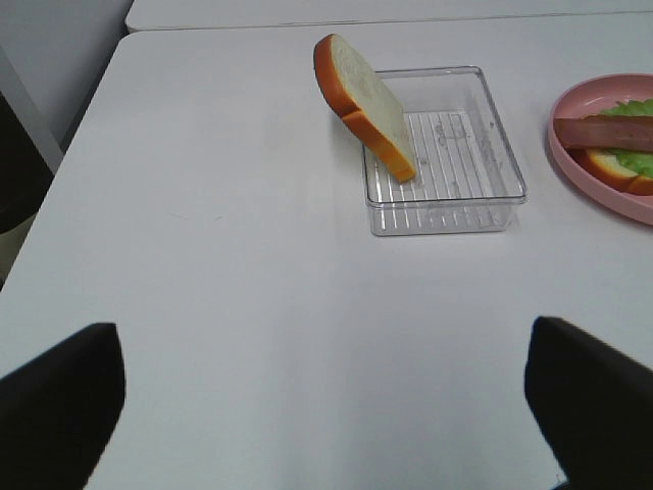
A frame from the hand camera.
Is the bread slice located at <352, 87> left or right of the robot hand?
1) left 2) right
2
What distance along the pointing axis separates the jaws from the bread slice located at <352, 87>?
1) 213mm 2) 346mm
2
